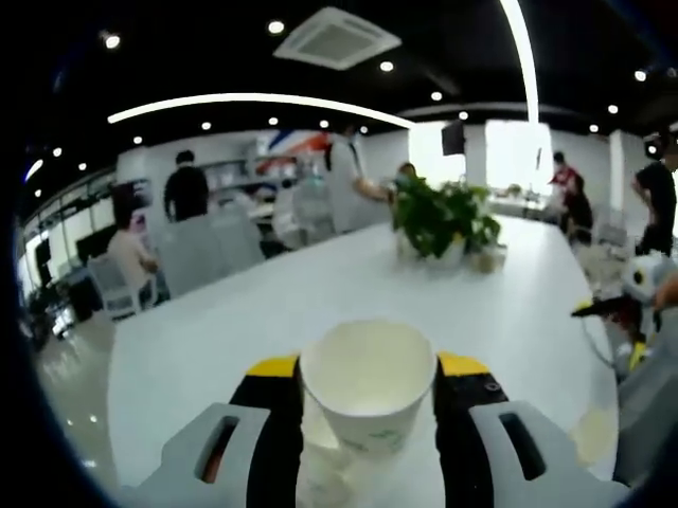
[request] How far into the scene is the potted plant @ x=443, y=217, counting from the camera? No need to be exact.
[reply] 0.6 meters
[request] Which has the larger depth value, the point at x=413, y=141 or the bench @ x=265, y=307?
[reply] the point at x=413, y=141
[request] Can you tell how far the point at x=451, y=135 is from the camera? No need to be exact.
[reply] 1.8 meters
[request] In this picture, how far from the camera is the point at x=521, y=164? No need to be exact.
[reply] 3.7 meters
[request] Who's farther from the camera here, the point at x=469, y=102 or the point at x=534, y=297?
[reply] the point at x=469, y=102
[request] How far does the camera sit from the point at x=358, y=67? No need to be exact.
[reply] 2.5 meters
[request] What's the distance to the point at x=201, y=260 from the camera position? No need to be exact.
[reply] 0.7 meters
